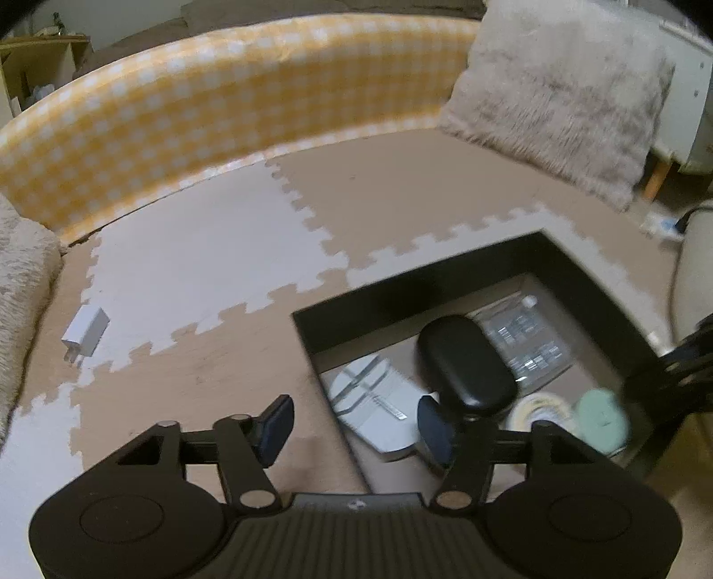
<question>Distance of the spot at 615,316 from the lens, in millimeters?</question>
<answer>178 millimeters.</answer>
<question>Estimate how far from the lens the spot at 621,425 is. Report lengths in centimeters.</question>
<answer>17.2 centimeters.</answer>
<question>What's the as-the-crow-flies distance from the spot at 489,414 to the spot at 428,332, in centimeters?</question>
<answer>6.6 centimeters.</answer>
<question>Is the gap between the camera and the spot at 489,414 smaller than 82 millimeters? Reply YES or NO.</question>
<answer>NO.</answer>
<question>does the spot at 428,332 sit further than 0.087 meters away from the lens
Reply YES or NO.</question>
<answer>YES.</answer>
